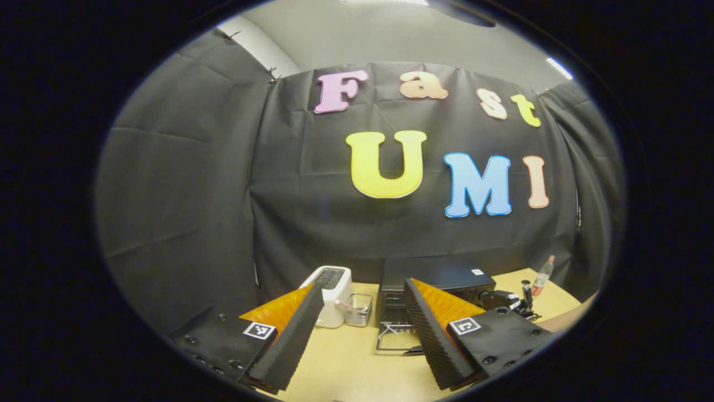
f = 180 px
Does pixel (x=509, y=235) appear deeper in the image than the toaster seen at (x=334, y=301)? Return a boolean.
true

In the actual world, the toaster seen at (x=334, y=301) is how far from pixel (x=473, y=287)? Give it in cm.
Somewhere around 39.0 centimetres.

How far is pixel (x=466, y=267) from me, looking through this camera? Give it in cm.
Roughly 47.6 centimetres.

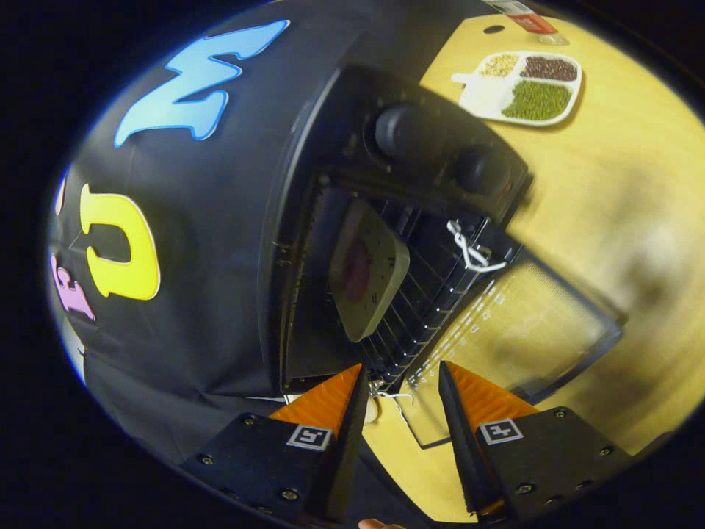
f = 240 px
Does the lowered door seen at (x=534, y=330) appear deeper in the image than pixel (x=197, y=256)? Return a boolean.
false

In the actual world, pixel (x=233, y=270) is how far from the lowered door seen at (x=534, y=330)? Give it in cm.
Somewhere around 49.6 centimetres.

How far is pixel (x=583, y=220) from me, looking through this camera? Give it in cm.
Roughly 11.6 centimetres.

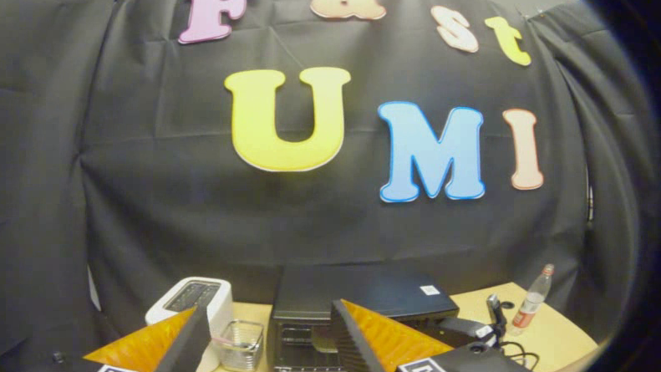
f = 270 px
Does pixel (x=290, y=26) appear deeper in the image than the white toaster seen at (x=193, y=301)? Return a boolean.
true

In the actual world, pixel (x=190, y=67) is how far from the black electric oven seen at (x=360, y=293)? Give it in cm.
Somewhere around 80.4 centimetres.

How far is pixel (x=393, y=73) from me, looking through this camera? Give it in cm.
Roughly 71.9 centimetres.

